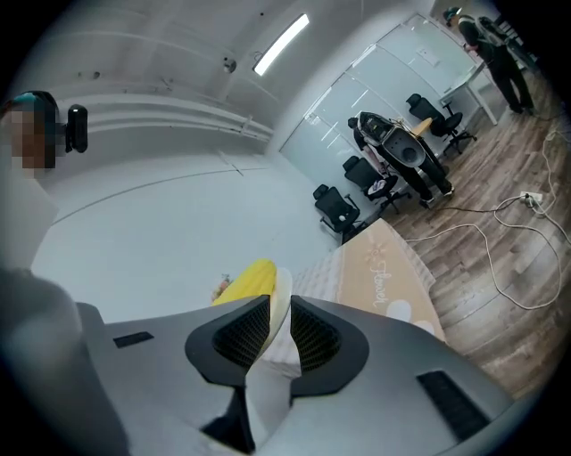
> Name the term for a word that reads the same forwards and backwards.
A palindrome
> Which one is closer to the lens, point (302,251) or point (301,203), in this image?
point (302,251)
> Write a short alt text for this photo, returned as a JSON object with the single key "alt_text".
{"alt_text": "Tilted fisheye view past a gripper's black ridged fingers into a white-walled room with office chairs, people and a wood-look floor"}
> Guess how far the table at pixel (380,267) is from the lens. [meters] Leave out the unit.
0.37
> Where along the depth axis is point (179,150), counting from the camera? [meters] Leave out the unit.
1.36
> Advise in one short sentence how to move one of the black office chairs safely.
Roll it slowly by its backrest, keeping its wheels clear of the cables on the floor.
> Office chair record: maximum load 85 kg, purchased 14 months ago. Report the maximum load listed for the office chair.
85 kg
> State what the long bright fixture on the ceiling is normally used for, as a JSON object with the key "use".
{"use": "lighting the room"}
